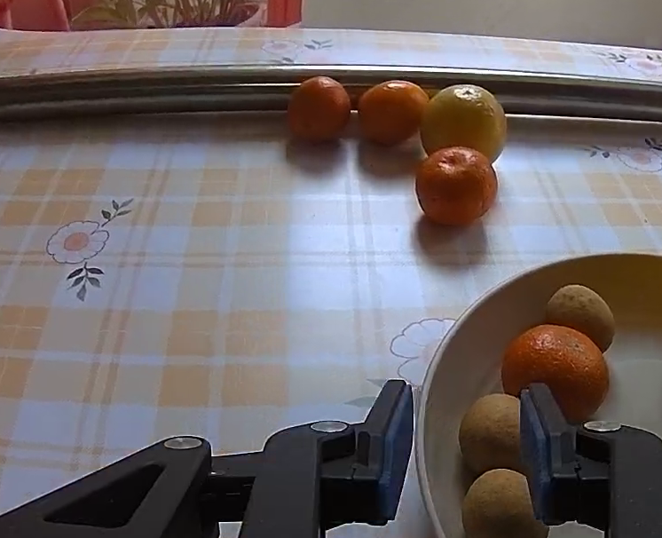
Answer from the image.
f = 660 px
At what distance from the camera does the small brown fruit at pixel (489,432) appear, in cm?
20.0 cm
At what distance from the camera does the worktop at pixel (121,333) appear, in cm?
26.4 cm
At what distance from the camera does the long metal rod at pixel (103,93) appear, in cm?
37.9 cm
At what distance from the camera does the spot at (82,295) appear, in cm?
28.0 cm
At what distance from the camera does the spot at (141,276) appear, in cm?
29.0 cm
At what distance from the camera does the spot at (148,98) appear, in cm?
38.2 cm
